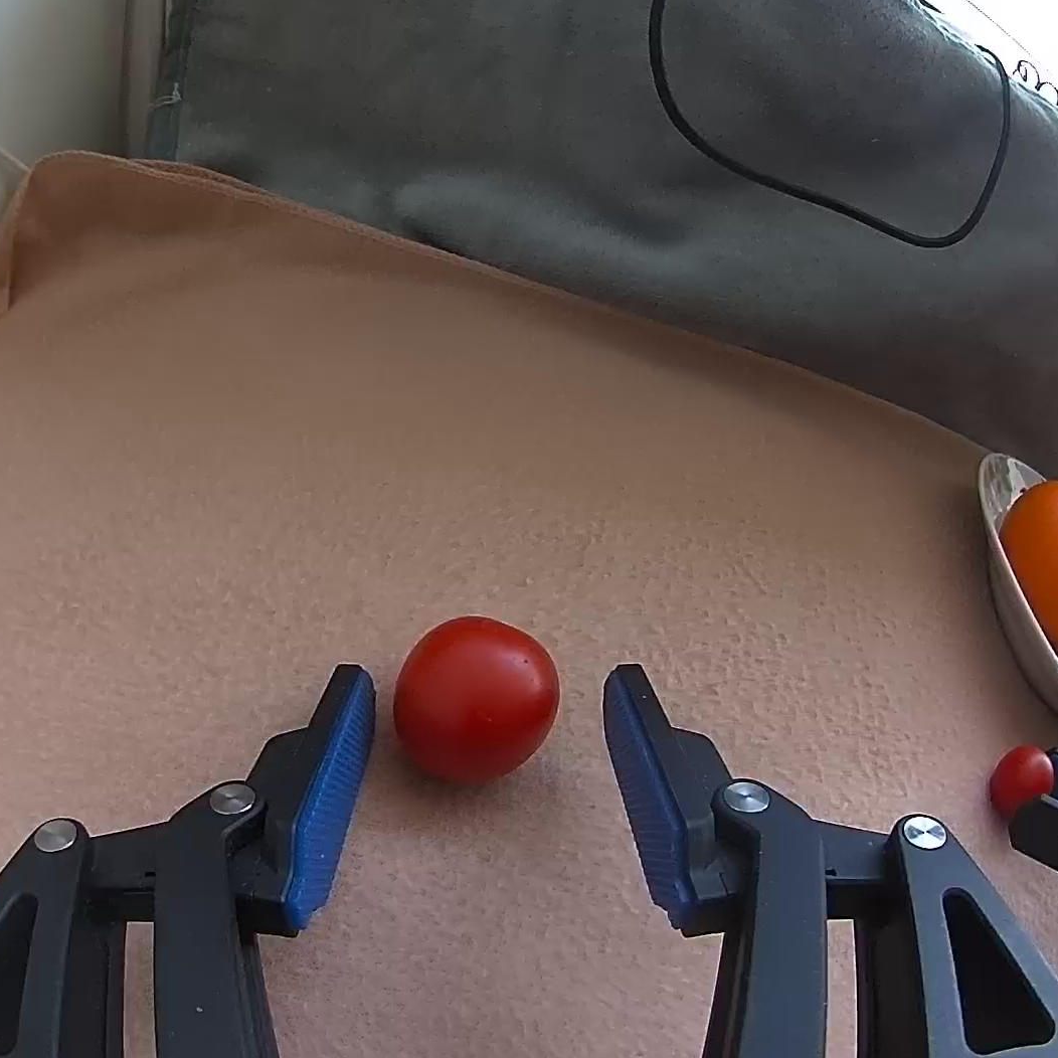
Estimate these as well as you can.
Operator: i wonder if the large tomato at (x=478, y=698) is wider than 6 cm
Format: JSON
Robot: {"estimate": false}
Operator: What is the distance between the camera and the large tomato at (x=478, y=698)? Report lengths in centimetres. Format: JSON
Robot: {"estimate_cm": 10.6}
